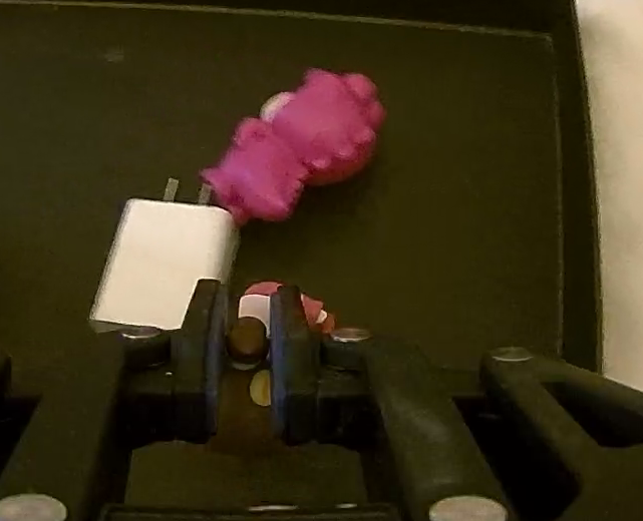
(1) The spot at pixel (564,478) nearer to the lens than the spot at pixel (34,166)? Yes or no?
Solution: yes
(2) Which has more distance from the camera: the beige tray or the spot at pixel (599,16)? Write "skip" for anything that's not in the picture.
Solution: skip
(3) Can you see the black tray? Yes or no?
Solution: yes
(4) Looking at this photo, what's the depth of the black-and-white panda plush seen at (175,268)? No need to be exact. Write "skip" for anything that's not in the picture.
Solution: skip
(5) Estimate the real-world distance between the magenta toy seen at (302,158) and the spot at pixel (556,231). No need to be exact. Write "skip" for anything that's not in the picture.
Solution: Around 9 centimetres, point to point.
